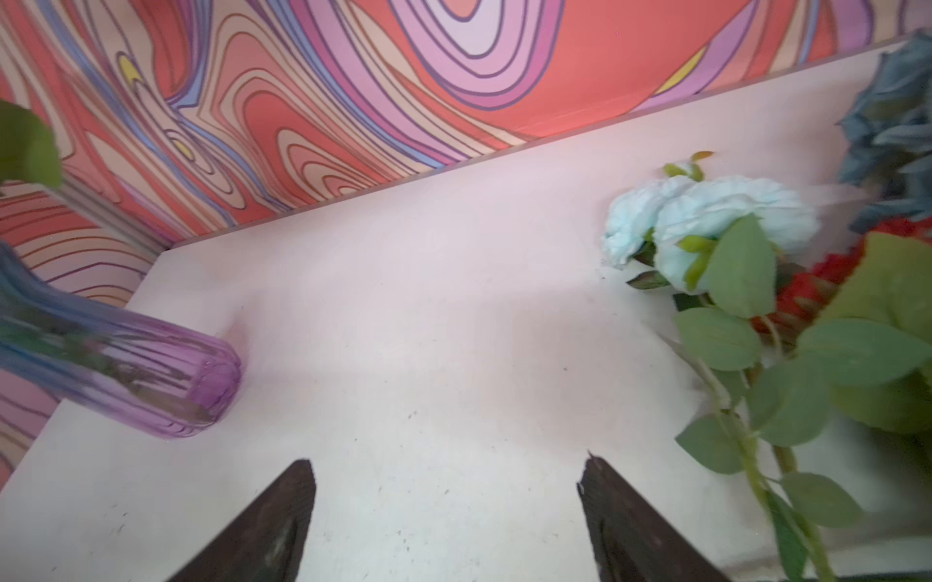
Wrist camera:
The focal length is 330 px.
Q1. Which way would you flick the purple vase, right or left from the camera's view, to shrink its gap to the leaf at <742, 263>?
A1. Right.

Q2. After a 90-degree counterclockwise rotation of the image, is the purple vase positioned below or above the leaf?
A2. Below.

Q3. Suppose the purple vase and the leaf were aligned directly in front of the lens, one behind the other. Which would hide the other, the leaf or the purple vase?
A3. The leaf.

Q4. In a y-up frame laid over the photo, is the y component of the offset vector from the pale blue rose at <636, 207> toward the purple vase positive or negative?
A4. Negative.

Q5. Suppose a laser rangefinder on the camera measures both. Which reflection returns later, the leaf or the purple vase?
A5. The purple vase.

